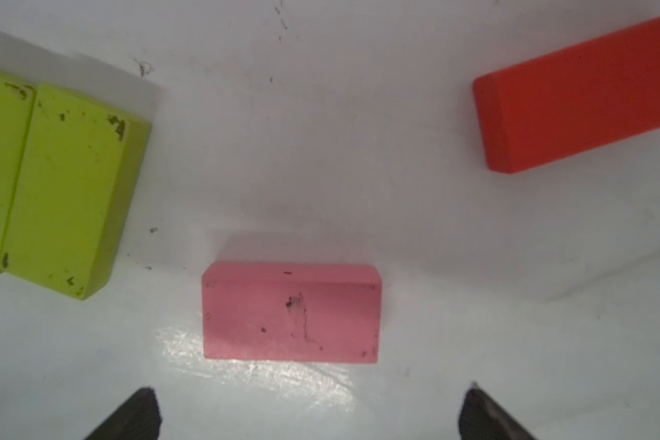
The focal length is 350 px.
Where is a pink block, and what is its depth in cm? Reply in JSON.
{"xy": [279, 312], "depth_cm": 11.6}
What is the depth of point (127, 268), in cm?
13.1
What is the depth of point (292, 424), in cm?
14.1
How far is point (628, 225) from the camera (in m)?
0.124
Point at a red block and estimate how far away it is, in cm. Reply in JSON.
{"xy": [623, 84], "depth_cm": 10.2}
